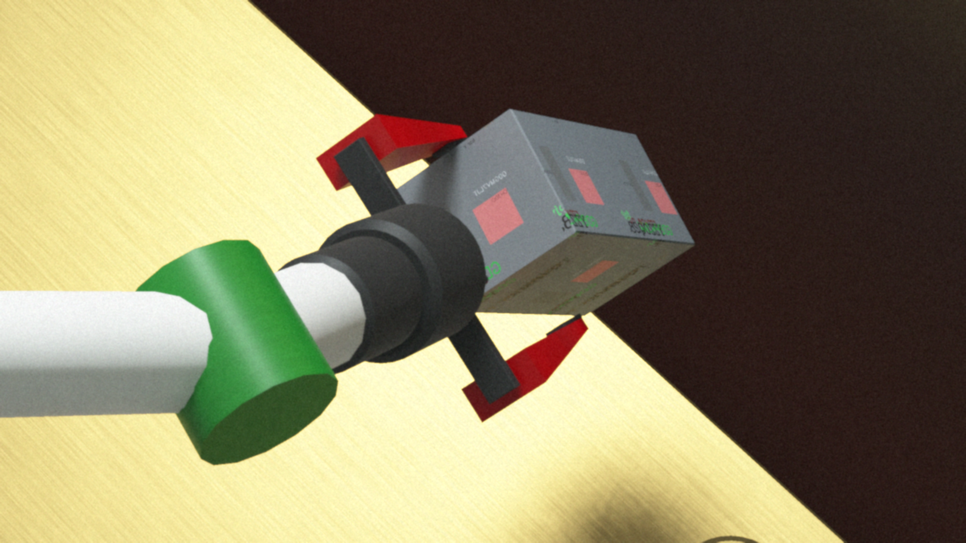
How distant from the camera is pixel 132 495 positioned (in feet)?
4.42

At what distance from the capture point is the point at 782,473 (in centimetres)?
204.0

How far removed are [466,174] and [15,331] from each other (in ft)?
1.17

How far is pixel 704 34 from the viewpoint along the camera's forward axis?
57.79 inches

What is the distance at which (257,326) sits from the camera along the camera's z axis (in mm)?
784

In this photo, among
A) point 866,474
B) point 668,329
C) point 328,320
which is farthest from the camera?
point 668,329

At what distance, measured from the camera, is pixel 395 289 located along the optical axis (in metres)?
0.89

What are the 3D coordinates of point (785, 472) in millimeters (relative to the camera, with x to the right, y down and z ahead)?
(271, 180, 2031)

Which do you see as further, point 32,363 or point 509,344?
point 509,344

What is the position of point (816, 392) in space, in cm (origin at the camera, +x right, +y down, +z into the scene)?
(26.6, 9.7, 180.6)

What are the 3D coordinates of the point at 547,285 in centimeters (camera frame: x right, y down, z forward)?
(3.1, 0.7, 109.5)

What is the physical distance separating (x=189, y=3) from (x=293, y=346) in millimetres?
729

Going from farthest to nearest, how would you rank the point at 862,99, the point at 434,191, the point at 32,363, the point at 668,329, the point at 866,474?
the point at 668,329
the point at 866,474
the point at 862,99
the point at 434,191
the point at 32,363

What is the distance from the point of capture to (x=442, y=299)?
91.3 centimetres

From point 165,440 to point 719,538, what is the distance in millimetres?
359

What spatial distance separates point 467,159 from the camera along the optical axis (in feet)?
3.48

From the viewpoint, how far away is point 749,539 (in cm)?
119.4

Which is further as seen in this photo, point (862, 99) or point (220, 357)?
point (862, 99)

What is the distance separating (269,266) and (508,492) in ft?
1.78

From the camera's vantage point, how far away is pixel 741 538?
1193mm

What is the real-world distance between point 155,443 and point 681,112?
46.5 cm

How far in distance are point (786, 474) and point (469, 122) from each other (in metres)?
0.42

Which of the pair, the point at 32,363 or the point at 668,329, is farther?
the point at 668,329
